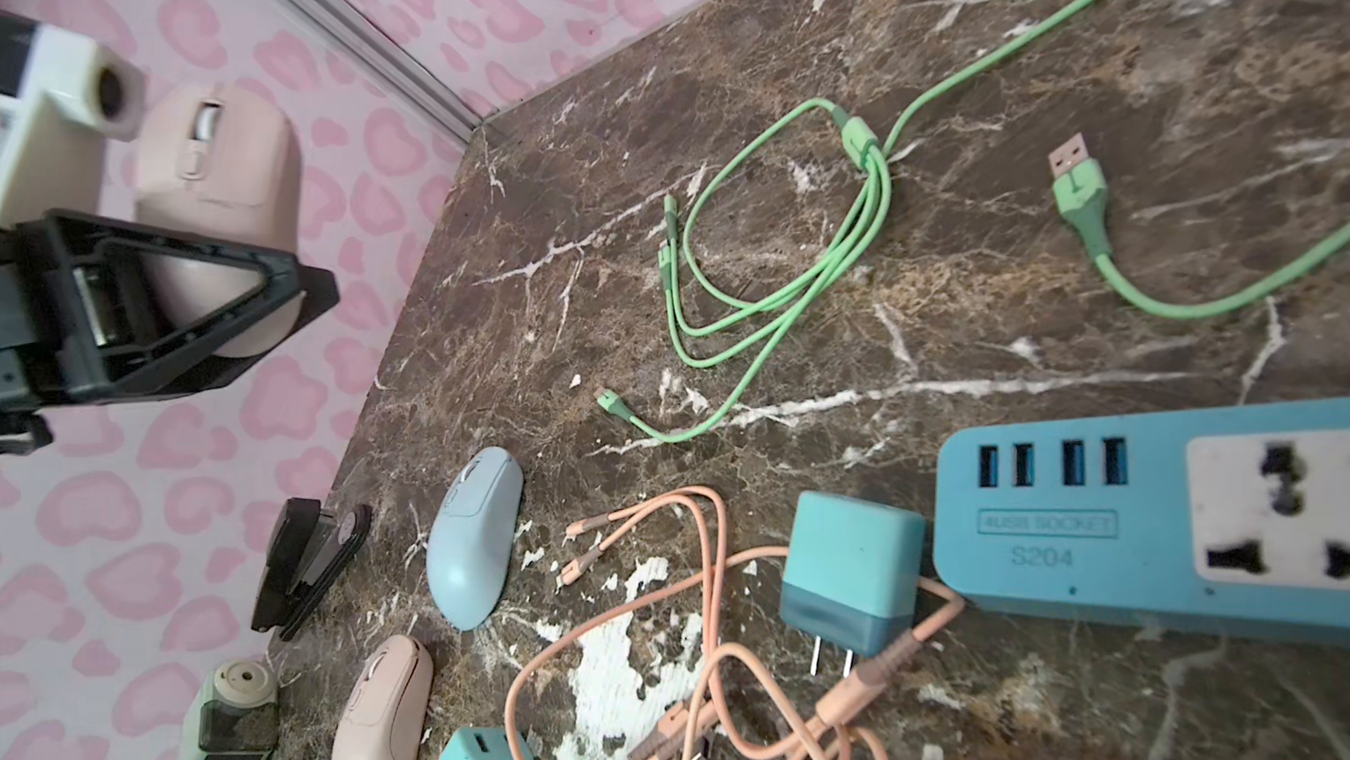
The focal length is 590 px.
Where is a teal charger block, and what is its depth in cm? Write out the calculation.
Position in the image: (853, 565)
Endpoints: (785, 563), (917, 587)
Size in pixels = √((917 - 785)² + (587 - 563)²) = 134 px
Physical size ≈ 4.5 cm
Depth = focal length × physical size / size in pixels = 590 × 4.5 / 134 = 19.8 cm
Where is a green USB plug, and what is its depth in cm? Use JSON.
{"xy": [1082, 193], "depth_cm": 21.1}
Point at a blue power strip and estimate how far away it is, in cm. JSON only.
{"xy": [1330, 520], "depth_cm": 13.1}
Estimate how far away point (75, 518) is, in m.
0.557
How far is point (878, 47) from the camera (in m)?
0.313
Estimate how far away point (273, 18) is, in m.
0.619
